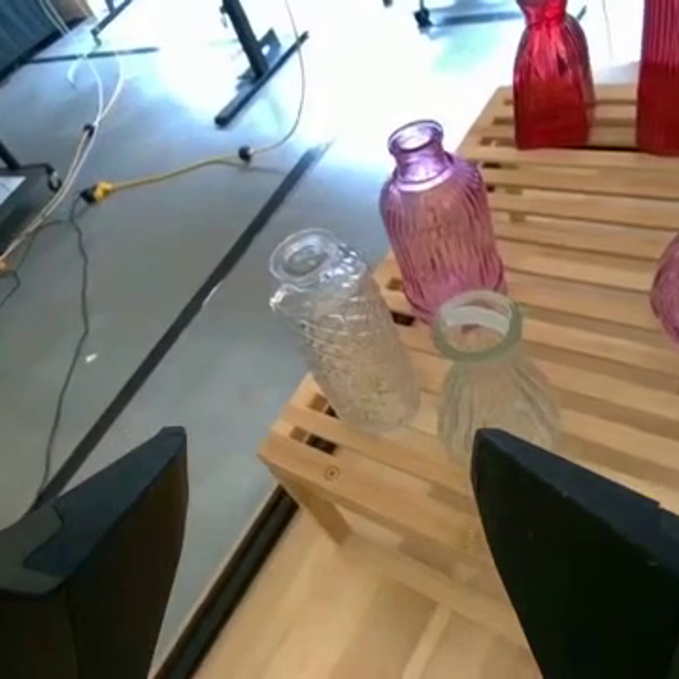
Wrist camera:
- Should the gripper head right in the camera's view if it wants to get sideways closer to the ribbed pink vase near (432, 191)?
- Yes.
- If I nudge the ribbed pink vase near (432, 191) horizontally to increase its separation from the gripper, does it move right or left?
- Right.
